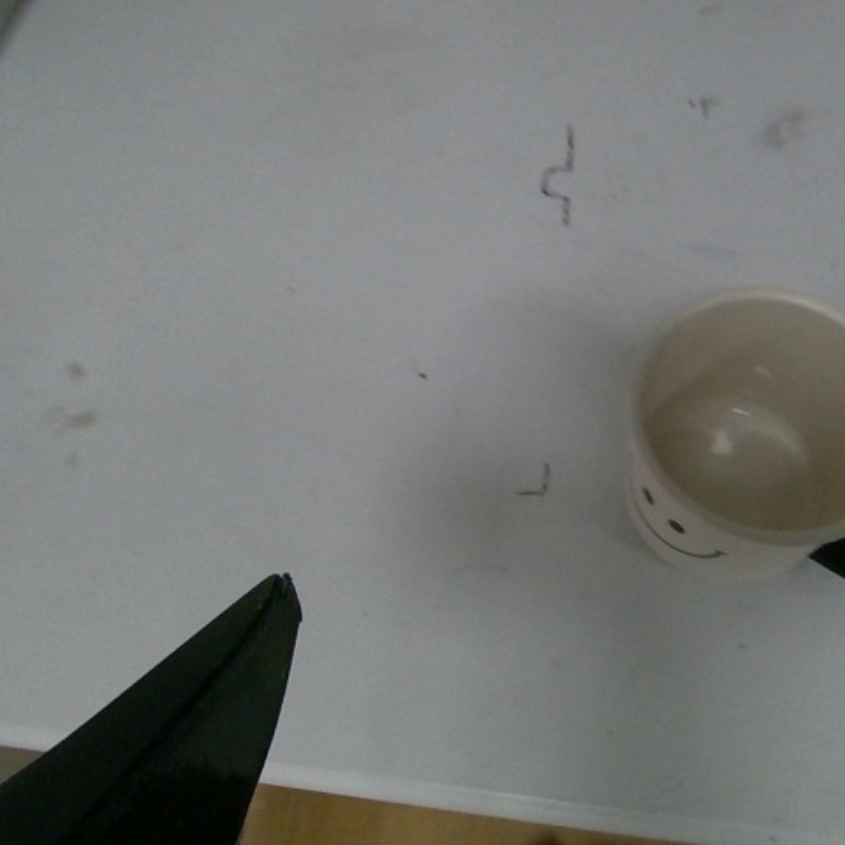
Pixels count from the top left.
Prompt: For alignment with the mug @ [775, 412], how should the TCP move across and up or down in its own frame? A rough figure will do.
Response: right 11cm, then down 8cm

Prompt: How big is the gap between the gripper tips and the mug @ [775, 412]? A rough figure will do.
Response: 24cm

